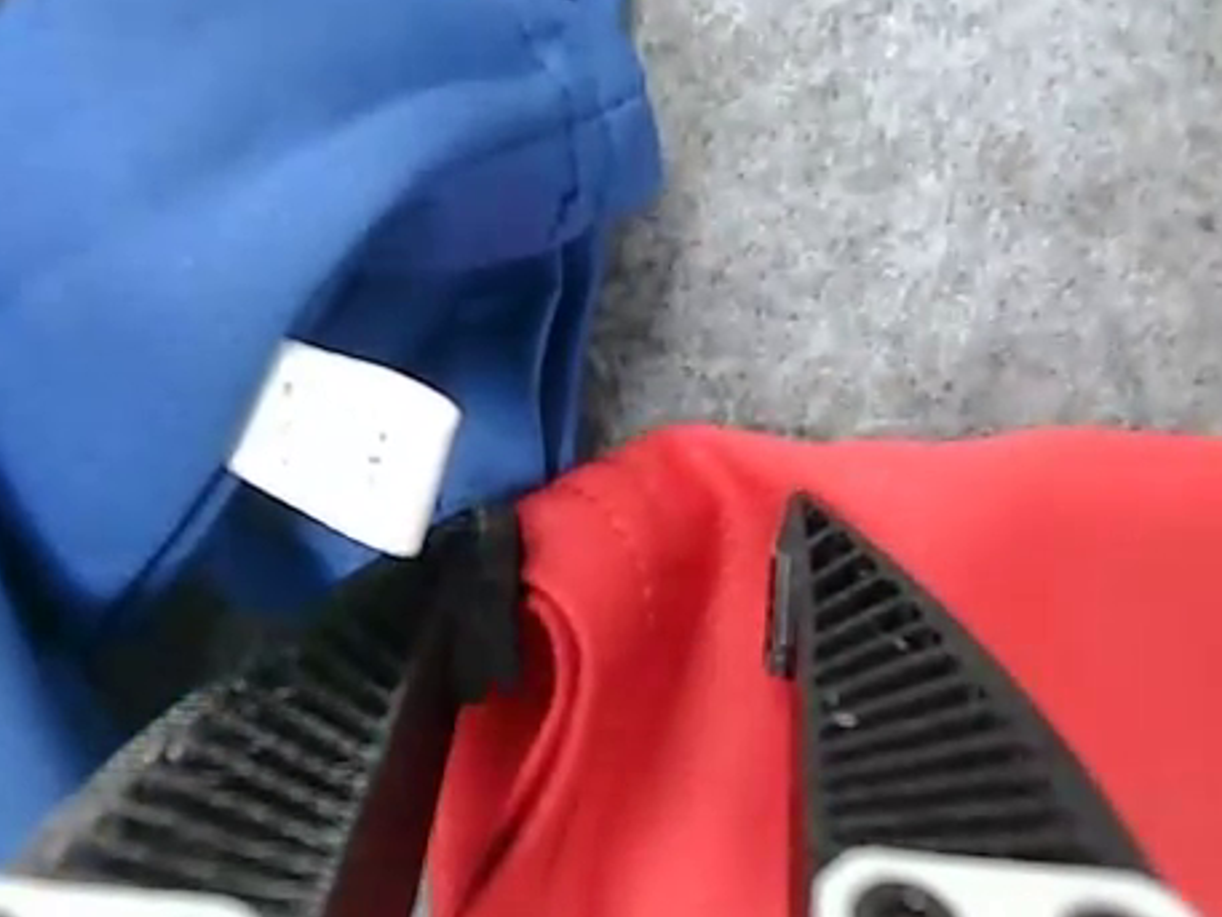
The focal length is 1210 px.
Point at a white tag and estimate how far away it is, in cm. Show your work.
Pixel: (346, 450)
Edges: (254, 402), (440, 485)
Span in pixels = sqrt((440 - 254)**2 + (485 - 402)**2) = 204 px
True span ~ 1.6 cm
Distance from the camera = focal length * true span / span in pixels = 1210 * 1.6 / 204 = 9.5 cm
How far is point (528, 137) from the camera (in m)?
0.103
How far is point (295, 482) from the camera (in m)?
0.094
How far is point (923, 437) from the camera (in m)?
0.131
